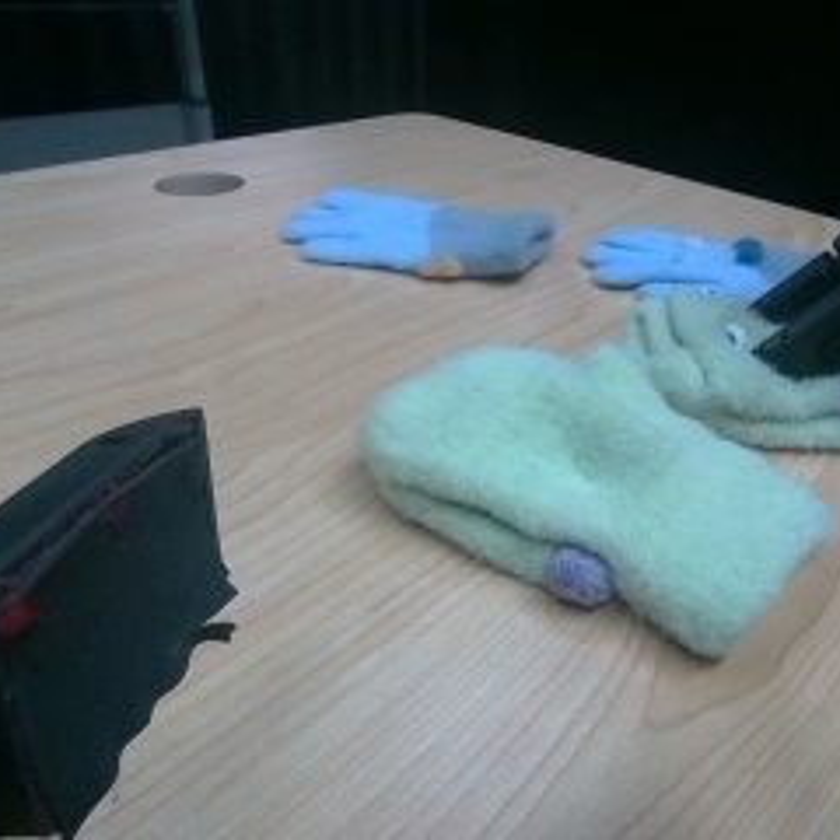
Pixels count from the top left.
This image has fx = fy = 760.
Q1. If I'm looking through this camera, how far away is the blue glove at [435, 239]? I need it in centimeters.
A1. 35.0

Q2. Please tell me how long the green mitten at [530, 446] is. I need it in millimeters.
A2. 104

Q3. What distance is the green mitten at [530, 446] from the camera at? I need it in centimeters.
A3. 19.5

